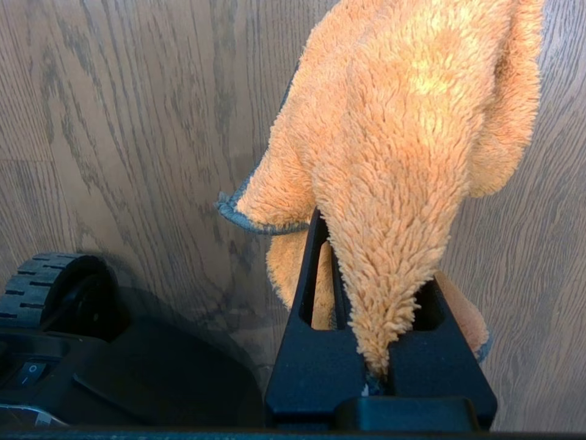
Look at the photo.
1. Please tell me the depth of the spot at pixel (257, 365) as seen from the camera. Report lengths in cm. Digits only.
54.9
2. Can you tell how much farther the camera is from the spot at pixel (7, 231) than from the spot at pixel (489, 209), in cm? Digits only.
13.7
3. Tell me which of the spot at pixel (185, 224) and the spot at pixel (543, 252) is more distant from the lens.
spot at pixel (185, 224)
4. What's the camera depth reading for the spot at pixel (165, 305), in cm? Digits only.
54.3
